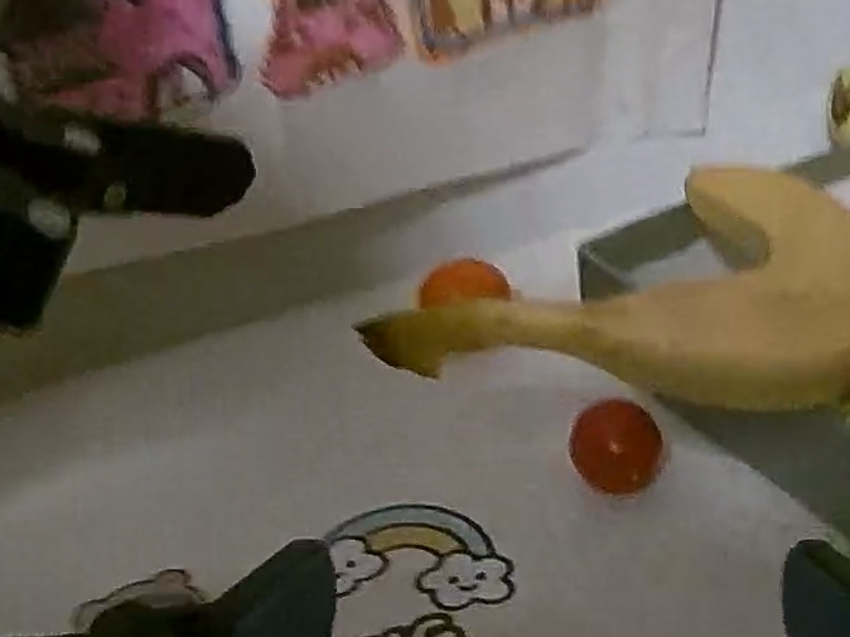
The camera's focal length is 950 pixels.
<question>Can you tell how far the banana at <782, 334> is from the camera (centimeters)? Roughly is fine. Return JSON.</question>
<answer>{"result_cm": 20}</answer>
<question>Could a parallel gripper set to 1 cm close around the cherry tomato at <613, 443>? Return JSON.</question>
<answer>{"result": false}</answer>
<question>Measure how far the cherry tomato at <613, 443> and the banana at <782, 334> are from each other. [centimeters] Roughly is fine. Return JSON.</question>
<answer>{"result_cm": 6}</answer>
